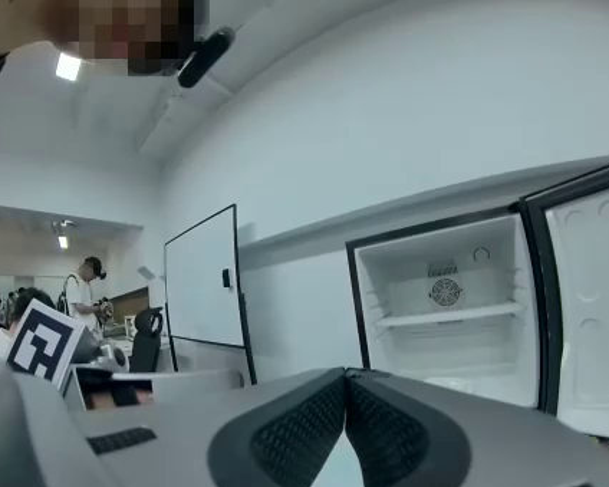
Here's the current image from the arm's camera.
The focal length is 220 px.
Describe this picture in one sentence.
A gripper's dark jaws point into a white-walled room with an open, mostly empty fridge on the right, a whiteboard on the wall side, and people on the left.

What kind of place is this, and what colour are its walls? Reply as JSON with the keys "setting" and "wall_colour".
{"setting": "indoor room, like a lab or workspace", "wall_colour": "white"}

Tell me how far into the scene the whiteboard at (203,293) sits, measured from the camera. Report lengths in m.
It's about 1.59 metres away.

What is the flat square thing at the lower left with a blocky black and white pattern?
A printed visual marker tag

